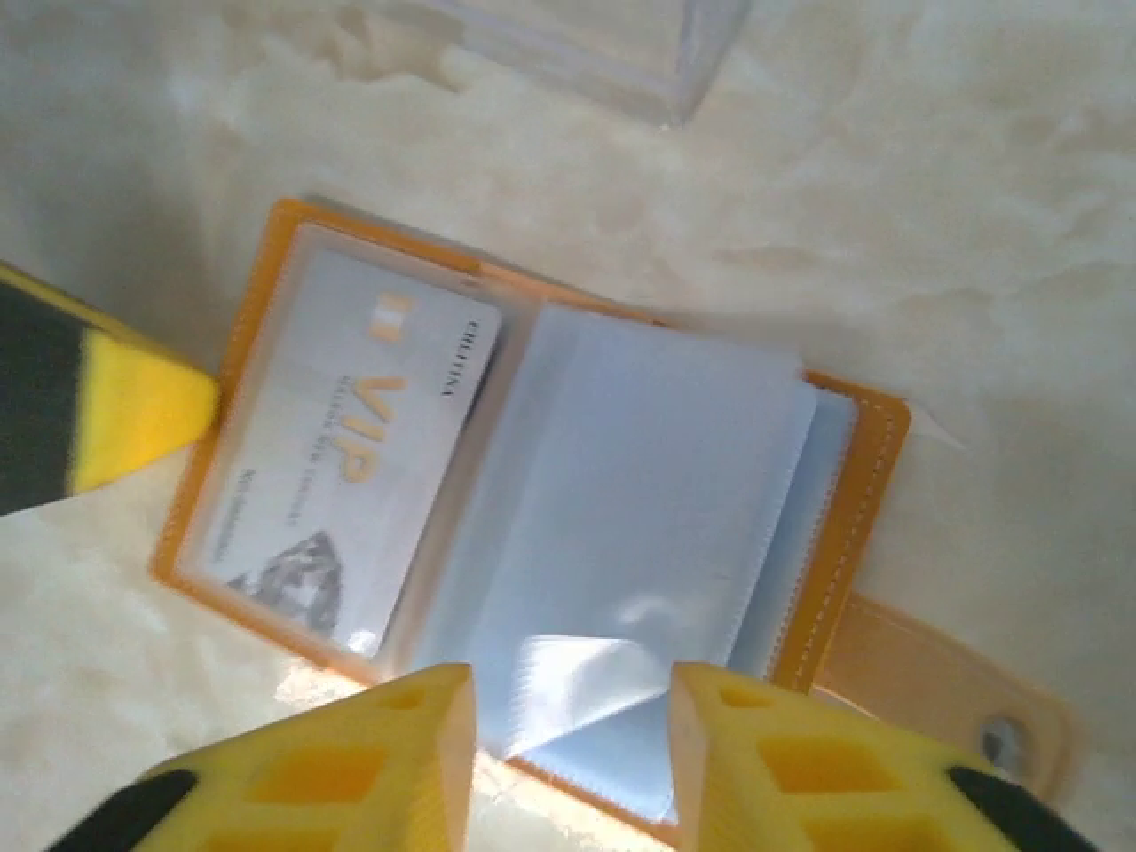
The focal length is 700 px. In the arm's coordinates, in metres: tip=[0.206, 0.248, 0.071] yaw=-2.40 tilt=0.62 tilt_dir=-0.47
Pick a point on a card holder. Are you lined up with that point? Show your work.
Card holder: pixel (813, 595)
Going straight down, the gripper lands at: (631, 636)
Gap right in the image ≈ 0.036 m
Gap up in the image ≈ 0.009 m
Image right, in the arm's axes = (cos(yaw), sin(yaw)) = (cos(-2.40), sin(-2.40)) = (-0.737, -0.675)
Image up, in the arm's axes = (-sin(yaw), cos(yaw)) = (0.675, -0.737)
Move = gap right × image right + gap up × image up = 0.036 × (-0.737, -0.675) + 0.009 × (0.675, -0.737) = (-0.020, -0.031) m
Target = tip + move = (0.206, 0.248) + (-0.020, -0.031) = (0.186, 0.217) m
Distance to move = √((-0.020)² + (-0.031)²) = 0.037 m
Lined up (within 0.02 m)? 0.037 ≥ 0.02, so no
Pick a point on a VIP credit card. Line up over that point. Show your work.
VIP credit card: pixel (338, 442)
Going straight down, the gripper lands at: (631, 636)
Gap right in the image ≈ -0.070 m
Gap up in the image ≈ 0.042 m
Image right, in the arm's axes = (cos(yaw), sin(yaw)) = (cos(-2.40), sin(-2.40)) = (-0.737, -0.675)
Image up, in the arm's axes = (-sin(yaw), cos(yaw)) = (0.675, -0.737)
Move = gap right × image right + gap up × image up = -0.070 × (-0.737, -0.675) + 0.042 × (0.675, -0.737) = (0.080, 0.016) m
Target = tip + move = (0.206, 0.248) + (0.080, 0.016) = (0.286, 0.264) m
Distance to move = √(0.080² + 0.016²) = 0.082 m
Lined up before the move (within 0.02 m)? 0.082 ≥ 0.02, so no
